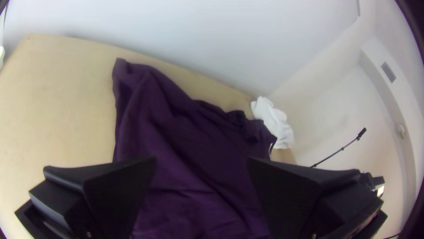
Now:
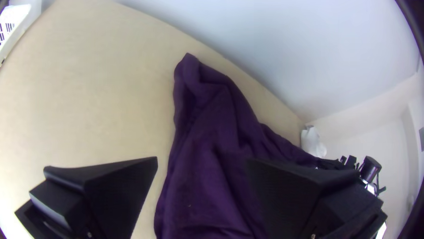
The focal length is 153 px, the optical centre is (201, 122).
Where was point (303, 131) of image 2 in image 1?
[252, 102]
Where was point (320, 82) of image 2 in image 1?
[258, 57]
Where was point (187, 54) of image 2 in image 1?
[117, 58]
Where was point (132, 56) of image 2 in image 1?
[80, 71]
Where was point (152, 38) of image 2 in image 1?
[93, 56]
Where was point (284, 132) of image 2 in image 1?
[228, 106]
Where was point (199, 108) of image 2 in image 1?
[131, 92]
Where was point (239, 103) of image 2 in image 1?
[164, 83]
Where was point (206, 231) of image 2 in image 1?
[163, 193]
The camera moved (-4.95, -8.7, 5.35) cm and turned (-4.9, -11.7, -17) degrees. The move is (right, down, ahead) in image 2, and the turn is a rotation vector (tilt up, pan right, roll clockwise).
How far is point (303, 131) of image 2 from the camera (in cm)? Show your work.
Same point in image 1: (252, 102)
Lens distortion: too large to triangulate
Depth by eye ≈ 54.5 cm
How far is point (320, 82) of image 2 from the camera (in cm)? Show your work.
Same point in image 1: (258, 57)
Lens distortion: too large to triangulate
Depth by eye ≈ 59.8 cm
